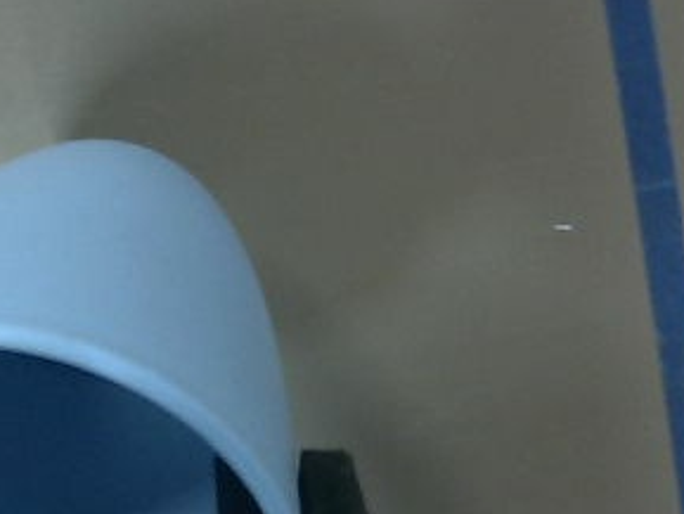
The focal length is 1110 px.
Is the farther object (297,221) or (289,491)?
(297,221)

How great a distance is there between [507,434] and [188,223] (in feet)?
0.380

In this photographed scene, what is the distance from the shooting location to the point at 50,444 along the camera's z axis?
21.9cm

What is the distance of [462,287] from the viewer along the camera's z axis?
0.270 metres

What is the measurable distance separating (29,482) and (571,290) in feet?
0.440

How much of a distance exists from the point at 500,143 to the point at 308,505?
0.446 ft

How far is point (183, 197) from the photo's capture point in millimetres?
211

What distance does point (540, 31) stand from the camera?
0.844 feet

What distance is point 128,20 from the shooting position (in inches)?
10.04

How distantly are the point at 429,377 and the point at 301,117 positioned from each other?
71 mm

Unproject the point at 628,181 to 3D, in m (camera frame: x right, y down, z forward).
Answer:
(0.065, -0.018, 0.265)

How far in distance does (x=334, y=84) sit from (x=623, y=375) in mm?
98

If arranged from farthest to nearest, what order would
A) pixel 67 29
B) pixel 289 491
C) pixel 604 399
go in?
pixel 604 399
pixel 67 29
pixel 289 491

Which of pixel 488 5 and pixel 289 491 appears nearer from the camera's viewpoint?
pixel 289 491

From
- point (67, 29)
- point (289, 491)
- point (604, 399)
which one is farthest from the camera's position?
point (604, 399)

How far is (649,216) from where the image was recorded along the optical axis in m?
0.267

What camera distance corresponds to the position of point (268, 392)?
167 mm

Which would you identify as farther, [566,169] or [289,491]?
[566,169]

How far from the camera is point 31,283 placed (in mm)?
145

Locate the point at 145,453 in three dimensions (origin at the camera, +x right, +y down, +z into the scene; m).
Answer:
(-0.038, 0.039, 0.214)

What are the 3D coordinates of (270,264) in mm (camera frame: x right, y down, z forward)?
(-17, 2, 268)

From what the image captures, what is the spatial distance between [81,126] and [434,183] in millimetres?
85

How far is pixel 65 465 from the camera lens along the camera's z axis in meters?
0.215
